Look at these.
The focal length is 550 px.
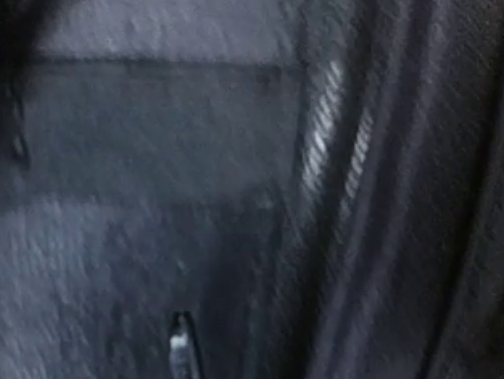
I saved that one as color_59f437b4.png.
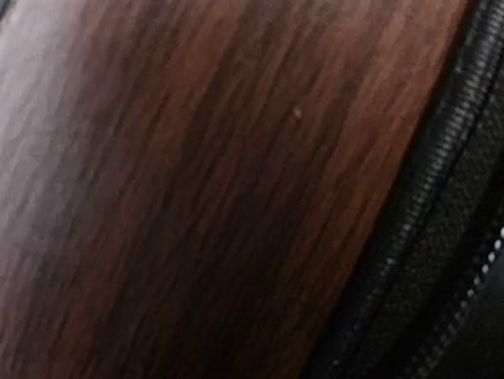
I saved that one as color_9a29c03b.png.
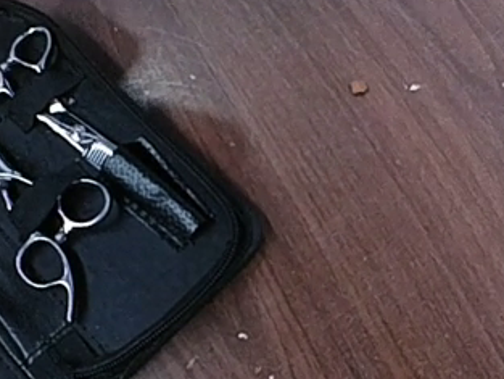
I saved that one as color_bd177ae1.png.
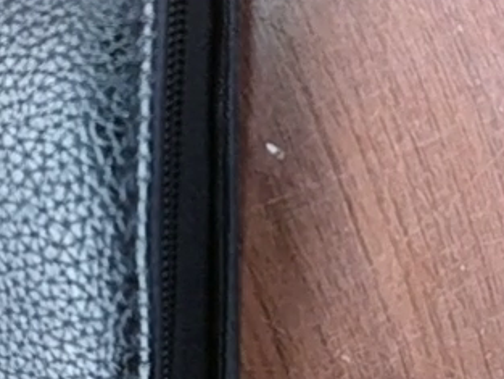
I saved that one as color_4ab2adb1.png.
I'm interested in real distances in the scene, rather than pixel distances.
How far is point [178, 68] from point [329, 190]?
approximately 0.041 m

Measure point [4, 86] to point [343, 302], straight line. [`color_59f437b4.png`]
approximately 0.060 m

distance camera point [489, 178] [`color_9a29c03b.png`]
approximately 0.074 m

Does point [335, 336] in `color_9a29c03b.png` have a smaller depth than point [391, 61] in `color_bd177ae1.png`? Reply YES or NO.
YES

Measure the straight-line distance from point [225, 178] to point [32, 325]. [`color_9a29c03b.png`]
approximately 0.033 m

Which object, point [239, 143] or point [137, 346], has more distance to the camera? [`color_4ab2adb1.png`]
point [239, 143]

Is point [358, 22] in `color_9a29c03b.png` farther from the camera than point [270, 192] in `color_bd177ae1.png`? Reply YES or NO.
NO

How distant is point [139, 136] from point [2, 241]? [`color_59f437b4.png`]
approximately 0.026 m

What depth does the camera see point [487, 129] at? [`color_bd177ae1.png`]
approximately 0.264 m

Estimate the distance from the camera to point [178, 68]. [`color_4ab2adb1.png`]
approximately 0.075 m

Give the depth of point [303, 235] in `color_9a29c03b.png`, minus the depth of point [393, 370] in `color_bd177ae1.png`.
-0.148 m

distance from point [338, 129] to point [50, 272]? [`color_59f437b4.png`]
approximately 0.046 m

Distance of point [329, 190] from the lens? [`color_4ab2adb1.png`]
approximately 0.103 m

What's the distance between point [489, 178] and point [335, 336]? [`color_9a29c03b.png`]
approximately 0.032 m

